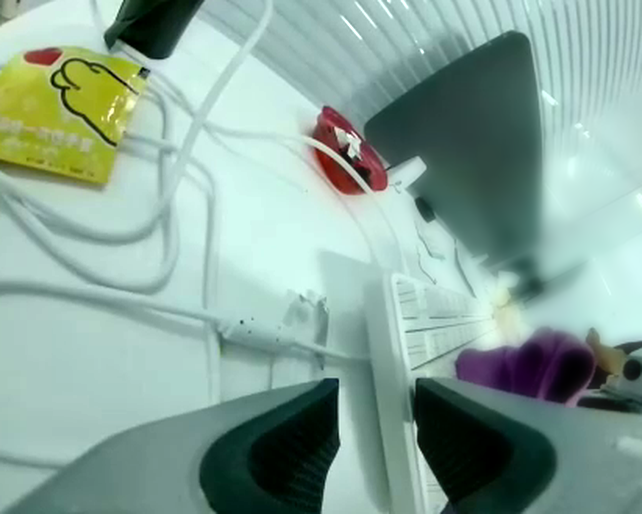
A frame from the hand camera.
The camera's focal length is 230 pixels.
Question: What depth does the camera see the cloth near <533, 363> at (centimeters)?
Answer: 7.6 centimeters.

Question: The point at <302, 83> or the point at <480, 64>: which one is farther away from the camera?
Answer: The point at <302, 83>.

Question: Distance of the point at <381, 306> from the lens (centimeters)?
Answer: 11.5 centimeters.

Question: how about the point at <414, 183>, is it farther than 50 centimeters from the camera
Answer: No.

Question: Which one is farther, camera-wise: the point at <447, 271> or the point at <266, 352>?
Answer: The point at <447, 271>.

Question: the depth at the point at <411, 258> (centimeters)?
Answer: 27.2 centimeters.

